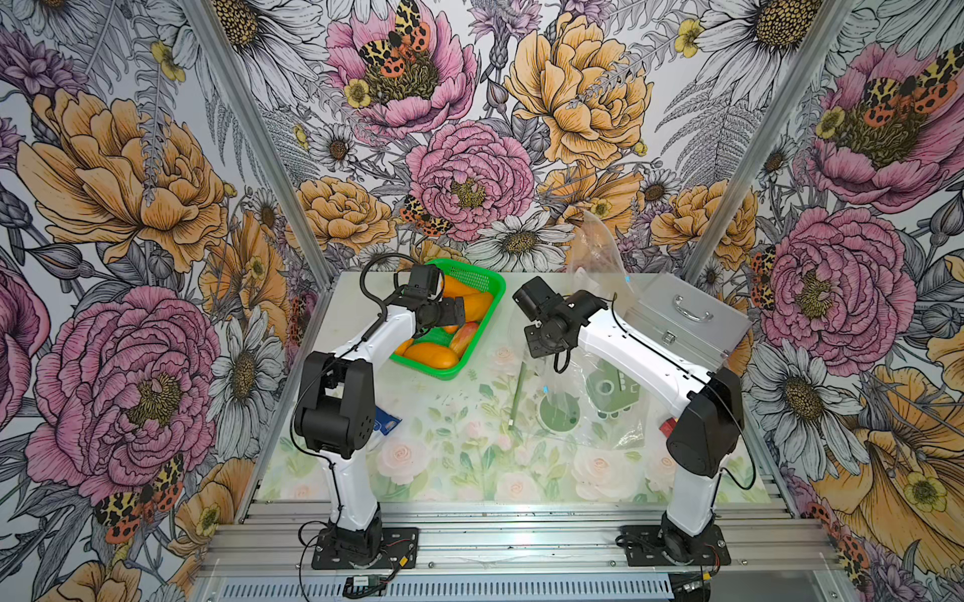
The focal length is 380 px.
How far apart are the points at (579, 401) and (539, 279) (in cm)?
41.9
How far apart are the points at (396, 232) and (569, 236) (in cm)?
51.8
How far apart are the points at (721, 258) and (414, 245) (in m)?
0.919
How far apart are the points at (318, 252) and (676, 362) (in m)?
1.066
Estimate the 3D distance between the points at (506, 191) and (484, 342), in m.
0.419
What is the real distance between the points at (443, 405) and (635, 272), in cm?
77.7
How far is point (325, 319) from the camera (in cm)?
114.3
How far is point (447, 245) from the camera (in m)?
1.180
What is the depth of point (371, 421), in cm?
55.8
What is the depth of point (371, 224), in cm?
111.9
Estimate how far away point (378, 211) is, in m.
1.086
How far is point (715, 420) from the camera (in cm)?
47.3
